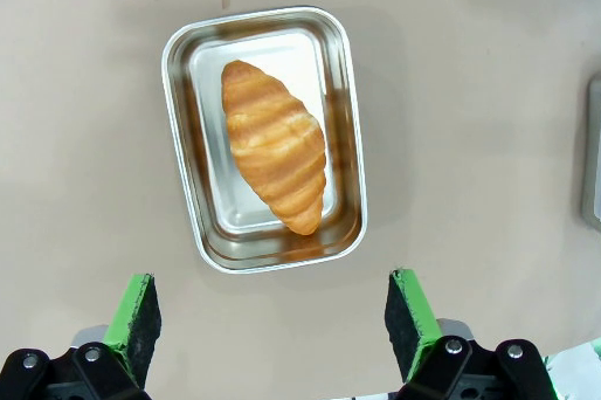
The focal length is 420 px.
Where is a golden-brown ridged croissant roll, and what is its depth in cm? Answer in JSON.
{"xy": [275, 145], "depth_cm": 29.7}
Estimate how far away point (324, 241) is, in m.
0.34
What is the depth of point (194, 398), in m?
0.41
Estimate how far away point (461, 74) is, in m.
0.33
